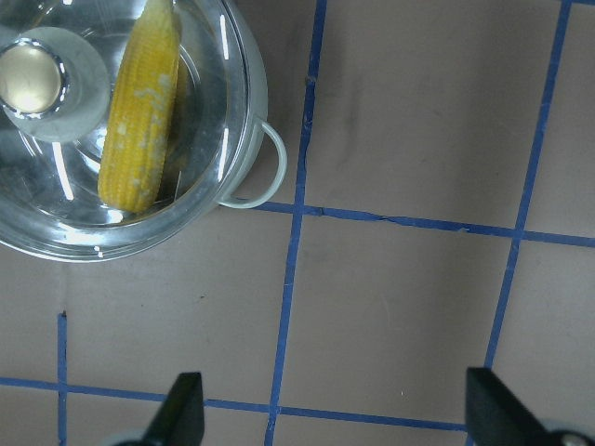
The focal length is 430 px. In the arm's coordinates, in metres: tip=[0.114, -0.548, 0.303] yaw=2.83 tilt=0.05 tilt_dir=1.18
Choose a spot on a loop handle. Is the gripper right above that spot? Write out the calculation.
Loop handle: pixel (265, 171)
Spot straight below the gripper: (312, 238)
Error right in the picture ≈ -0.048 m
Error up in the picture ≈ 0.072 m
Picture right, in the arm's axes = (cos(yaw), sin(yaw)) = (cos(2.83), sin(2.83)) = (-0.952, 0.307)
Picture up, in the arm's axes = (-sin(yaw), cos(yaw)) = (-0.307, -0.952)
Move = error right * picture right + error up * picture up = -0.048 * (-0.952, 0.307) + 0.072 * (-0.307, -0.952) = (0.024, -0.083) m
Goal = tip + move = (0.114, -0.548) + (0.024, -0.083) = (0.138, -0.631) m
Distance to move = sqrt(0.024^2 + (-0.083)^2) = 0.086 m
Lined up (within 0.02 m)? 0.086 >= 0.02, so no
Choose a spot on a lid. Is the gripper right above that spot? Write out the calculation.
Lid: pixel (209, 111)
Spot straight below the gripper: (312, 238)
Error right in the picture ≈ -0.092 m
Error up in the picture ≈ 0.127 m
Picture right, in the arm's axes = (cos(yaw), sin(yaw)) = (cos(2.83), sin(2.83)) = (-0.952, 0.307)
Picture up, in the arm's axes = (-sin(yaw), cos(yaw)) = (-0.307, -0.952)
Move = error right * picture right + error up * picture up = -0.092 * (-0.952, 0.307) + 0.127 * (-0.307, -0.952) = (0.049, -0.149) m
Goal = tip + move = (0.114, -0.548) + (0.049, -0.149) = (0.163, -0.697) m
Distance to move = sqrt(0.049^2 + (-0.149)^2) = 0.157 m
Lined up (within 0.02 m)? 0.157 >= 0.02, so no
